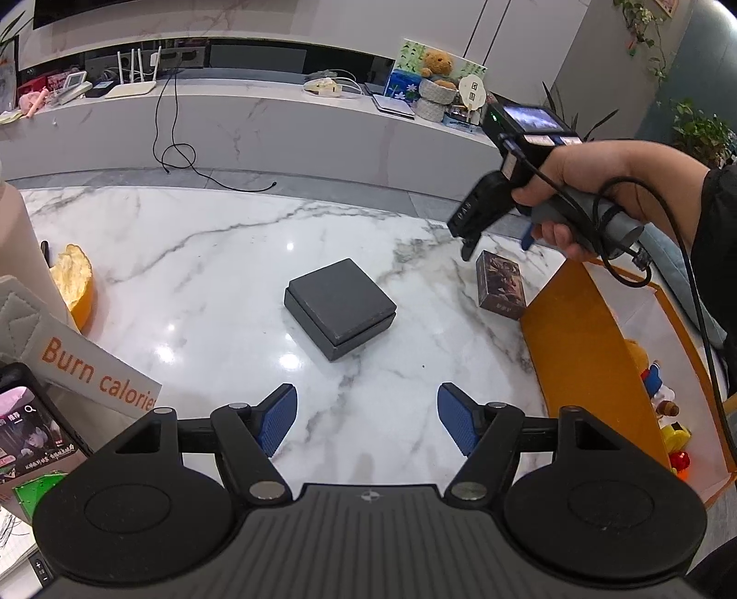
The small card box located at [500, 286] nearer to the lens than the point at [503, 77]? Yes.
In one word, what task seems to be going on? Packing
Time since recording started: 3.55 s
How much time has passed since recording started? 3.55 seconds
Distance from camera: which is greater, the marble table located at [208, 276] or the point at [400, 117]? The point at [400, 117].
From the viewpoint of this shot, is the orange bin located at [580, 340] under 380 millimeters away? Yes.
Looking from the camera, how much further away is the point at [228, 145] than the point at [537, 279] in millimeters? About 604 millimeters.
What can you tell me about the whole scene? A white marble-patterned table holds a closed dark box near the middle, a smaller dark box with a picture on it, and an orange box with colourful items inside. A person reaches in from the right holding a black handheld device with a cable. Behind the table is a long pale bench with a router, a teddy bear and other small things on it.
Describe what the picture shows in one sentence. A pair of black gripper jaws with blue tips faces a marble-patterned table holding a dark box and other items, while a person's hand holds a similar handheld device on the right.
